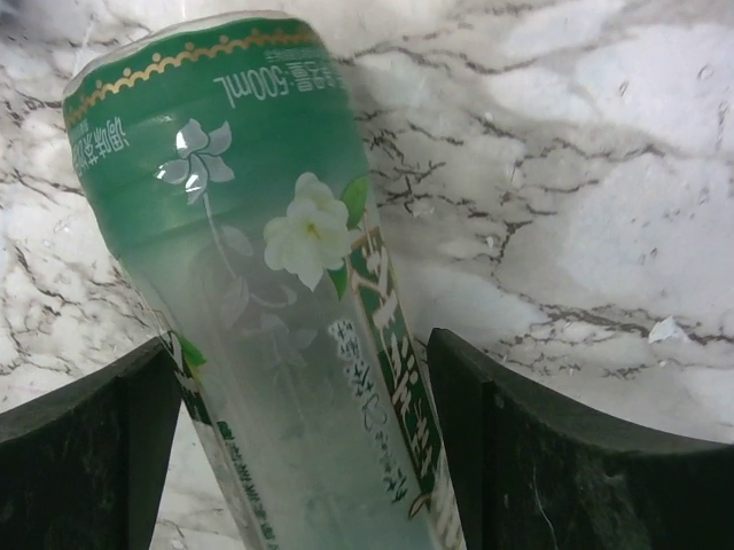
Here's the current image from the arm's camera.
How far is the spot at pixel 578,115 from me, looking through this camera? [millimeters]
About 137 millimetres
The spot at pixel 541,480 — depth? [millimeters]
About 77 millimetres
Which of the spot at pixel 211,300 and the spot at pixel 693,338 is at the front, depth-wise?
The spot at pixel 211,300
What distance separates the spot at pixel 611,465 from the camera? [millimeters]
About 59 millimetres
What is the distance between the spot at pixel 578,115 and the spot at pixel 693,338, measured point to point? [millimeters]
About 73 millimetres
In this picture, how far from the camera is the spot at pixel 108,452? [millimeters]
About 90 millimetres
